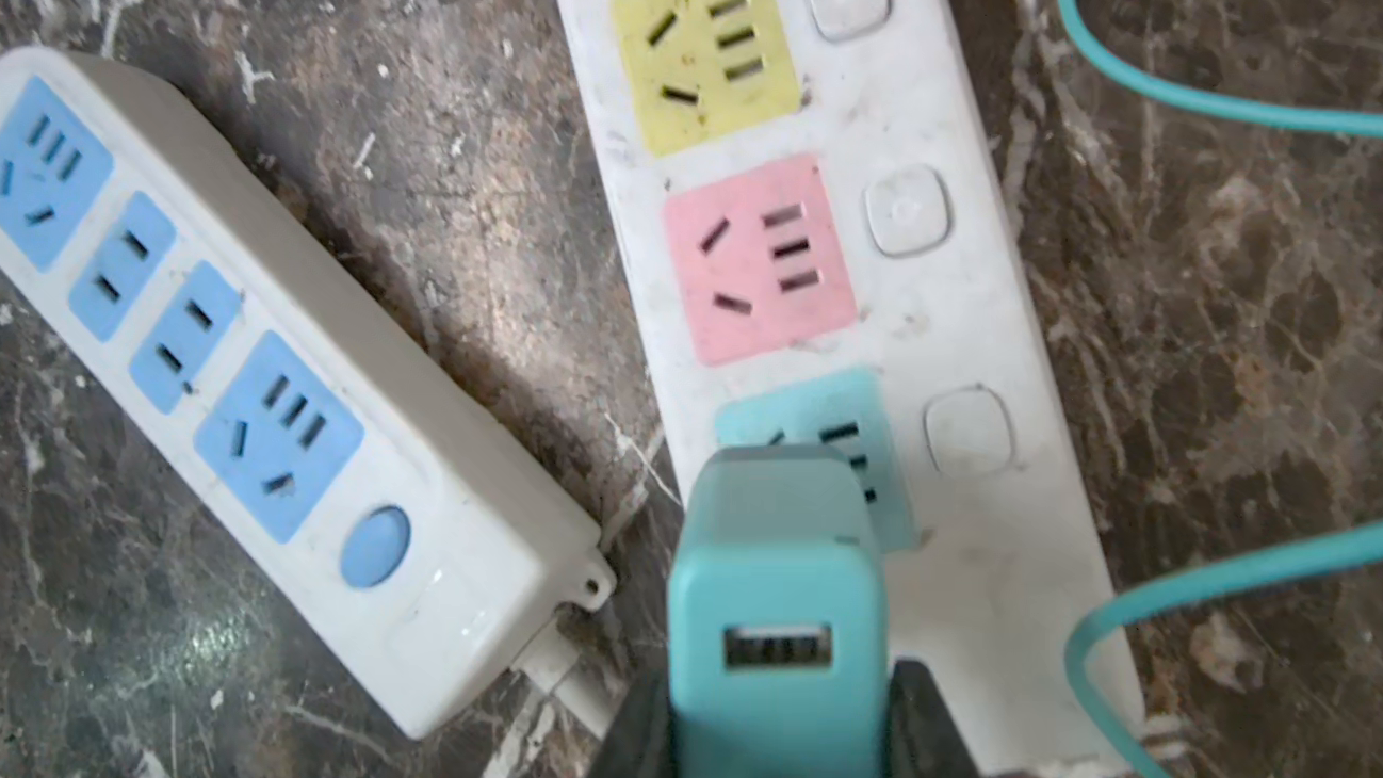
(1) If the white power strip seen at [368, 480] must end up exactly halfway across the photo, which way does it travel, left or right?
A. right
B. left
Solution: A. right
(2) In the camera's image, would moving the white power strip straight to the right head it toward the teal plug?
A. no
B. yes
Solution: B. yes
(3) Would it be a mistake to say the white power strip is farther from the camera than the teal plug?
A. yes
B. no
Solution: B. no
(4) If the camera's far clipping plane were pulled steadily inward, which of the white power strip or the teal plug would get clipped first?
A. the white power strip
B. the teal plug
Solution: A. the white power strip
